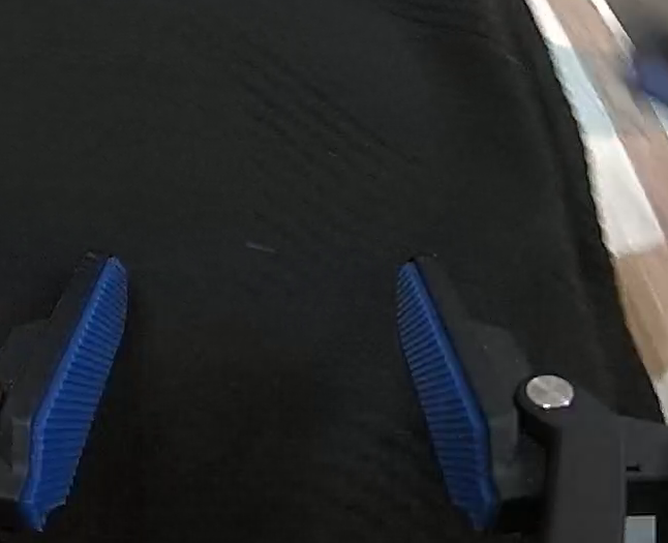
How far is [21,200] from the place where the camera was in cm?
14.3

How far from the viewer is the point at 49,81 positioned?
0.513 feet

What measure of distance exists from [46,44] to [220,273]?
81 millimetres

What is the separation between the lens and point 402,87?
0.211 meters

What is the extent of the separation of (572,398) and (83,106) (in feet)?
0.460

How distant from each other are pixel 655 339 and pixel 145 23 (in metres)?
0.268

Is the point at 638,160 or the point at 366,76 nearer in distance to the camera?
the point at 366,76

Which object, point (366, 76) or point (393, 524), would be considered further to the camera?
point (366, 76)

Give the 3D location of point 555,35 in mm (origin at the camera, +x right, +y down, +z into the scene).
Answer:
(141, -138, 365)

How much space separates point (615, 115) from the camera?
1.184 feet

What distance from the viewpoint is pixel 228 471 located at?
143 millimetres

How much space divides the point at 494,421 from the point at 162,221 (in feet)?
0.353

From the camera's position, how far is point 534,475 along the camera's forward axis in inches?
2.98

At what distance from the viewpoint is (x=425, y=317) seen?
105 mm

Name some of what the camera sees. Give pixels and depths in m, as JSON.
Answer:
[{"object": "black garment", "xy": [177, 74], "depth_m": 0.178}]

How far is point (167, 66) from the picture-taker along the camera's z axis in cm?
17.7

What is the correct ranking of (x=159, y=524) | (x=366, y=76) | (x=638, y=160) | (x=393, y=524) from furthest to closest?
(x=638, y=160) > (x=366, y=76) > (x=393, y=524) > (x=159, y=524)

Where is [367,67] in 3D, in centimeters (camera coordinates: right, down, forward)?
(1.2, -6.7, 20.8)
